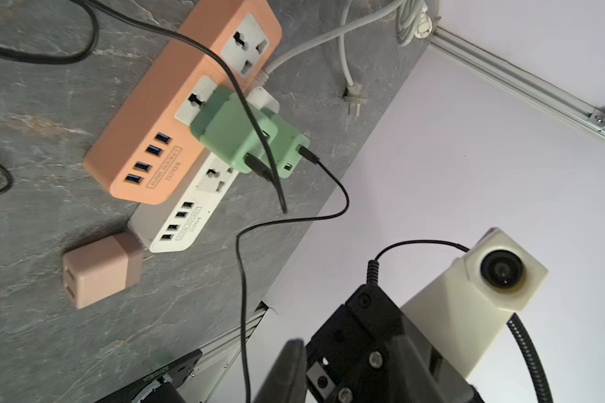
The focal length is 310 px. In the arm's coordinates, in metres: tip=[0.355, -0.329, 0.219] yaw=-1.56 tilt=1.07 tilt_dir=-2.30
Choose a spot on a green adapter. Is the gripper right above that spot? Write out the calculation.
Green adapter: pixel (292, 140)
Going straight down, the gripper lands at: (6, 61)
Offset right in the picture: about 0.095 m
Offset up in the picture: about -0.111 m
Picture right, in the arm's axes = (cos(yaw), sin(yaw)) = (cos(-1.56), sin(-1.56)) = (0.011, -1.000)
Picture up, in the arm's axes = (-sin(yaw), cos(yaw)) = (1.000, 0.011)
Move = offset right * picture right + offset up * picture up = 0.095 * (0.011, -1.000) + (-0.111) * (1.000, 0.011) = (-0.110, -0.096) m
Goal = tip + move = (0.355, -0.329) + (-0.110, -0.096) = (0.245, -0.425) m
Distance to move = sqrt((-0.110)^2 + (-0.096)^2) = 0.146 m
Lined up (within 0.02 m)? 0.146 >= 0.02, so no
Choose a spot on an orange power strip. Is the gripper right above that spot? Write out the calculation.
Orange power strip: pixel (182, 99)
Going straight down, the gripper lands at: (6, 61)
Offset right in the picture: about 0.050 m
Offset up in the picture: about -0.051 m
Picture right, in the arm's axes = (cos(yaw), sin(yaw)) = (cos(-1.56), sin(-1.56)) = (0.011, -1.000)
Picture up, in the arm's axes = (-sin(yaw), cos(yaw)) = (1.000, 0.011)
Move = offset right * picture right + offset up * picture up = 0.050 * (0.011, -1.000) + (-0.051) * (1.000, 0.011) = (-0.050, -0.051) m
Goal = tip + move = (0.355, -0.329) + (-0.050, -0.051) = (0.305, -0.380) m
Distance to move = sqrt((-0.050)^2 + (-0.051)^2) = 0.071 m
Lined up (within 0.02 m)? 0.071 >= 0.02, so no
